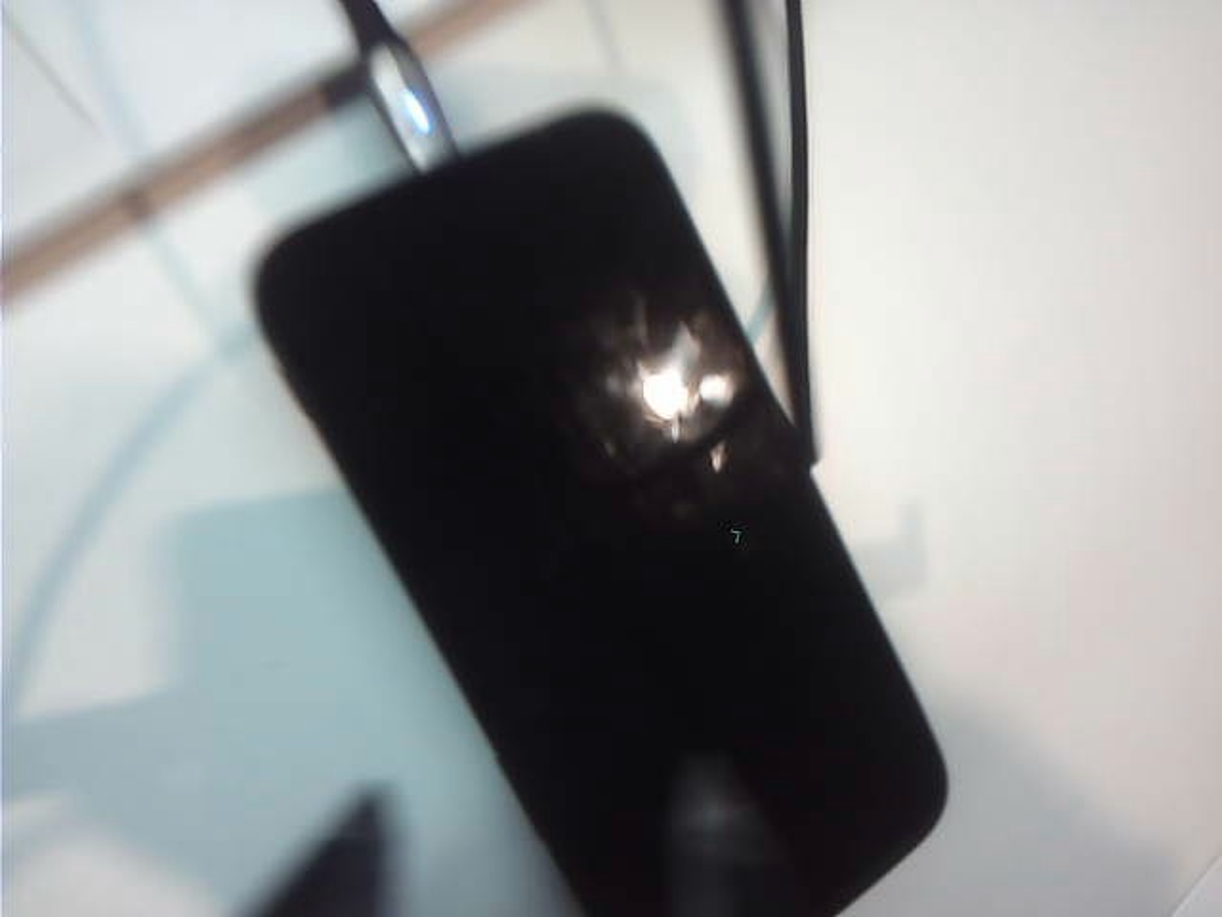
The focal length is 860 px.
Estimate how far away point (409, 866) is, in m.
0.083
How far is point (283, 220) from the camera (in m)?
0.150
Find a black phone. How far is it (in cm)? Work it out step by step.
Pixel: (506, 339)
Edges: (434, 636), (803, 453)
Size in the image = sqrt((803 - 434)**2 + (636 - 453)**2) = 412 px
True size ~ 7.9 cm
Depth = focal length * true size / size in the image = 860 * 7.9 / 412 = 16.5 cm
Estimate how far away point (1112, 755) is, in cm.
21.6
